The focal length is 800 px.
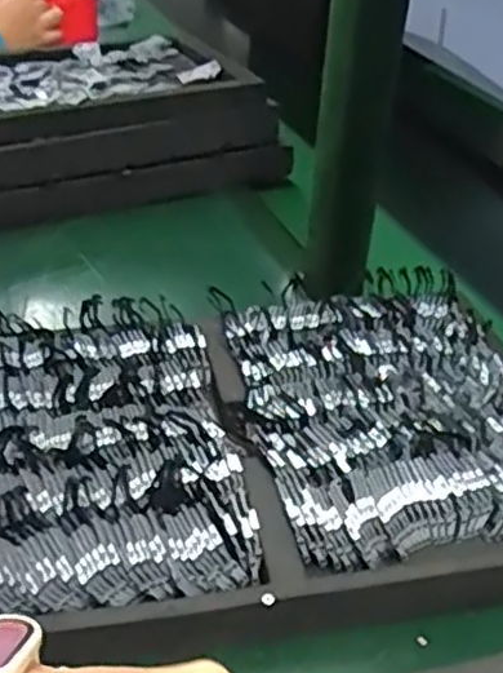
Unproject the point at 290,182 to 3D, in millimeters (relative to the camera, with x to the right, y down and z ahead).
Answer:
(48, -181, 1024)

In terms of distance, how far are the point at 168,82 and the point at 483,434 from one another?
0.677 metres

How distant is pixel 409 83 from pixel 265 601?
45.94 inches

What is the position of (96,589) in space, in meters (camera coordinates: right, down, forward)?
(-0.084, 0.137, 0.415)

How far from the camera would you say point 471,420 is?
529 millimetres

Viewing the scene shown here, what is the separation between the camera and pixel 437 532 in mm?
466

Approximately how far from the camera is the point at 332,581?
42.1cm

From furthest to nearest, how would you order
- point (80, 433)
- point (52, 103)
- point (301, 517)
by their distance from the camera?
point (52, 103) > point (80, 433) > point (301, 517)

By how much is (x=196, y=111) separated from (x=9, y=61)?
0.937 feet

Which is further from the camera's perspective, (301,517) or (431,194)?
(431,194)

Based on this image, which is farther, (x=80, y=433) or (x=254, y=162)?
(x=254, y=162)

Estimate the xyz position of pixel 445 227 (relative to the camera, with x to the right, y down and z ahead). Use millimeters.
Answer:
(353, -187, 1510)

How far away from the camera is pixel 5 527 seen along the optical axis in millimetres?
451

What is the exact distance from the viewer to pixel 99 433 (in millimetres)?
517

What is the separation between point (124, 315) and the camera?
647 millimetres

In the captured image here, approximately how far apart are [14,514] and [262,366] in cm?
21.0

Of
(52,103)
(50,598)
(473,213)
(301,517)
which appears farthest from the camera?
(473,213)

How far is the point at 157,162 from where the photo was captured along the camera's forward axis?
0.933 m

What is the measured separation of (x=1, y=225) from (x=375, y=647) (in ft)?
2.022

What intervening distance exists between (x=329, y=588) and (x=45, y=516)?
172 millimetres

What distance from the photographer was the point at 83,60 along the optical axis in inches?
41.47

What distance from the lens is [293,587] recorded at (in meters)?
0.416

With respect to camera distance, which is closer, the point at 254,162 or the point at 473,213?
the point at 254,162
